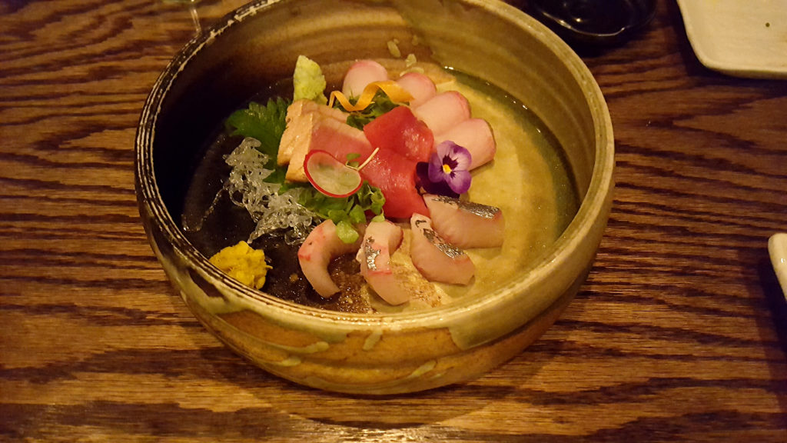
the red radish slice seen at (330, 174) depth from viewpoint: 327 millimeters
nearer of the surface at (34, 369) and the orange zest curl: the surface at (34, 369)
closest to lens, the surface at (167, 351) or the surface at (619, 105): the surface at (167, 351)
